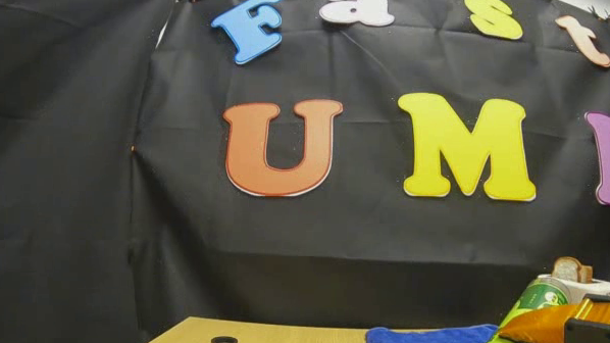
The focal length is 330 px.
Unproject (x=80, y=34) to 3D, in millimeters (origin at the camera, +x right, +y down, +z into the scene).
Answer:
(-644, -548, 755)

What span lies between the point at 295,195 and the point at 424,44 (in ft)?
2.119

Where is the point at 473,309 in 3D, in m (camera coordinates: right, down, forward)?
(0.415, 0.336, 0.635)

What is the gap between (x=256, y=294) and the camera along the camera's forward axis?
73.9cm

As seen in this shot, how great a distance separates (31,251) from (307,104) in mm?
831

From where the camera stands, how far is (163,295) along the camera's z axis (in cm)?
79.7

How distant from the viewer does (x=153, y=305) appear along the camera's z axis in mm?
782

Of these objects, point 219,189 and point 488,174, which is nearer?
point 488,174

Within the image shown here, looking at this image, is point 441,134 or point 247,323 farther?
point 441,134

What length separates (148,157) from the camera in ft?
2.895

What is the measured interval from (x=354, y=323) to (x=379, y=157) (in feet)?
1.492

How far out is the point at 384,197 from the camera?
0.755m

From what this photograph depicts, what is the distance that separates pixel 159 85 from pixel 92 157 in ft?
1.192

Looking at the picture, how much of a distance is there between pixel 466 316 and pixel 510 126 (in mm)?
555

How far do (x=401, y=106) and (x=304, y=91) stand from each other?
0.885ft

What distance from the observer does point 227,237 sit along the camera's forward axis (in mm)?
789

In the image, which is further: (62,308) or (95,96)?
(95,96)

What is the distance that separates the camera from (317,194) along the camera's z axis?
78.9cm

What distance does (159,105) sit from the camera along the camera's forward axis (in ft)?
3.100

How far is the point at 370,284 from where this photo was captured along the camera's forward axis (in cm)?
69.1

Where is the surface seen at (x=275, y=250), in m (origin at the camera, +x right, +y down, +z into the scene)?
(-0.069, 0.213, 0.754)
